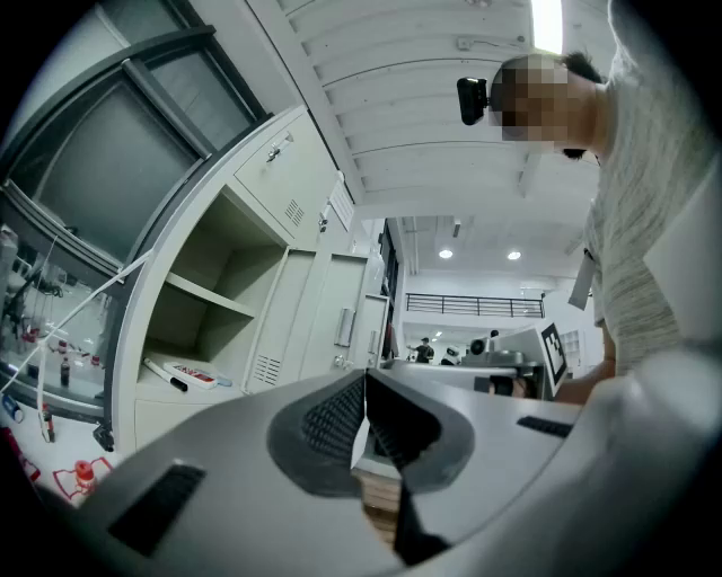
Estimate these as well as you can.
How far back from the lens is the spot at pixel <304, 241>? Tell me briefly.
The estimated depth of the spot at pixel <304, 241> from the camera is 51.7 centimeters.
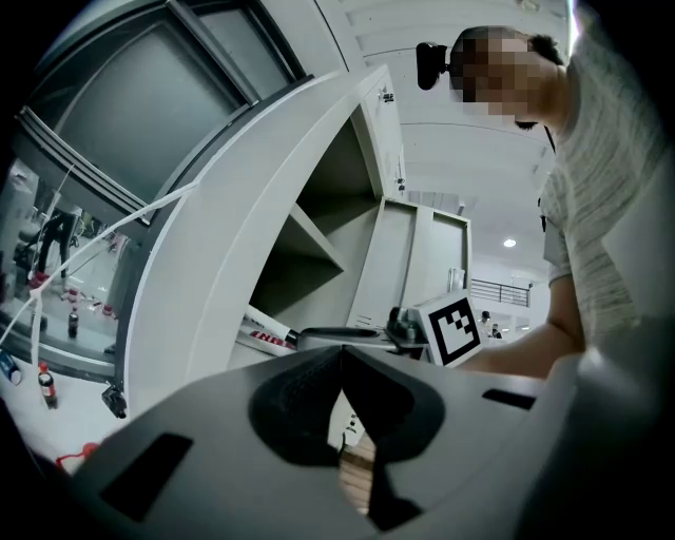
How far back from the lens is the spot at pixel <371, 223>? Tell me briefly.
The estimated depth of the spot at pixel <371, 223> from the camera is 37.8 centimeters.
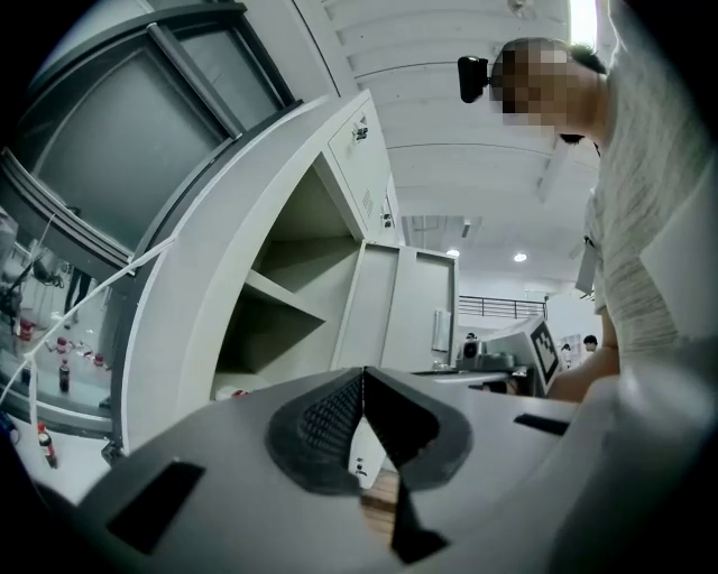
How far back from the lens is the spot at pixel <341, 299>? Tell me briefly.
The estimated depth of the spot at pixel <341, 299> from the camera is 38.1 centimeters.
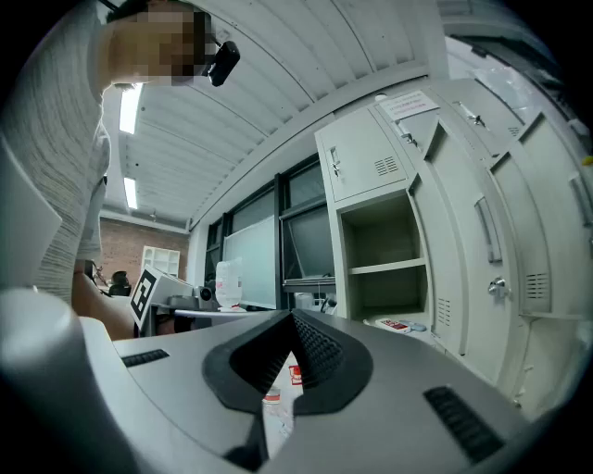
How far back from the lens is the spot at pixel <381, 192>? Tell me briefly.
The estimated depth of the spot at pixel <381, 192> from the camera is 38.7 centimeters.
